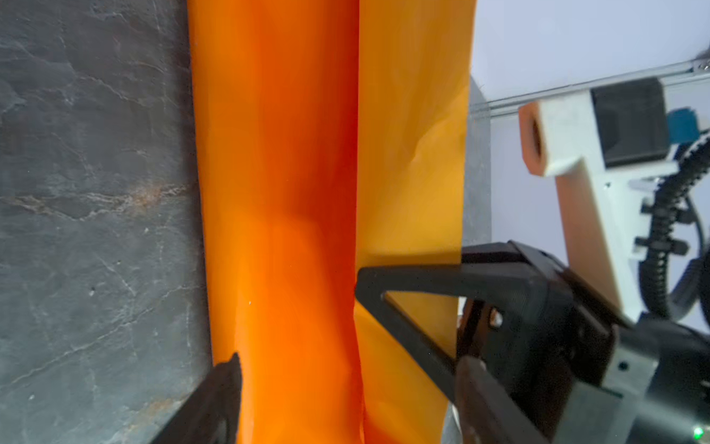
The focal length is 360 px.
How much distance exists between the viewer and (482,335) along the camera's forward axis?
0.525 feet

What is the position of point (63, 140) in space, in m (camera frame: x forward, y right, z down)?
(0.148, -0.127, -0.033)

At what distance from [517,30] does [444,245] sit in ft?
1.966

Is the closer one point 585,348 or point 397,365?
point 585,348

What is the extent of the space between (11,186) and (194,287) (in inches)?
3.69

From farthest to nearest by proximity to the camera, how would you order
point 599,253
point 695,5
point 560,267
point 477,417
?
point 695,5, point 560,267, point 599,253, point 477,417

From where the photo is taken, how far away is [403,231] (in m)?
0.168

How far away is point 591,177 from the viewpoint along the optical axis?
14.3cm

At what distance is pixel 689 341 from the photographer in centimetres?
15.4

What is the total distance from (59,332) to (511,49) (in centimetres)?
74.4

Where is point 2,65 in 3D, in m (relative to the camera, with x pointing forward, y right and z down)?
(0.130, -0.140, -0.058)

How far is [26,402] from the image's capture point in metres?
0.143

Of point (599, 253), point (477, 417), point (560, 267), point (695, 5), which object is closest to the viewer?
point (477, 417)

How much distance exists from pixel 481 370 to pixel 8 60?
0.646 ft

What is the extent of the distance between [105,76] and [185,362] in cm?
14.3

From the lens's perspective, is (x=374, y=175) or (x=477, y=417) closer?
(x=477, y=417)

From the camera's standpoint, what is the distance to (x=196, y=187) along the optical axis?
20.1 centimetres

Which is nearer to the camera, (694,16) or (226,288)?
(226,288)

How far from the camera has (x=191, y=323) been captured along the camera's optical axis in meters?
0.201

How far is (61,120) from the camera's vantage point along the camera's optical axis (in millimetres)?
147

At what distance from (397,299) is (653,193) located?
0.371 ft

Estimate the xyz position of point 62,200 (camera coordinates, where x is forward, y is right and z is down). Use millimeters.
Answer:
(149, -126, -9)

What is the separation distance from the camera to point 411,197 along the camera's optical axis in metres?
0.163
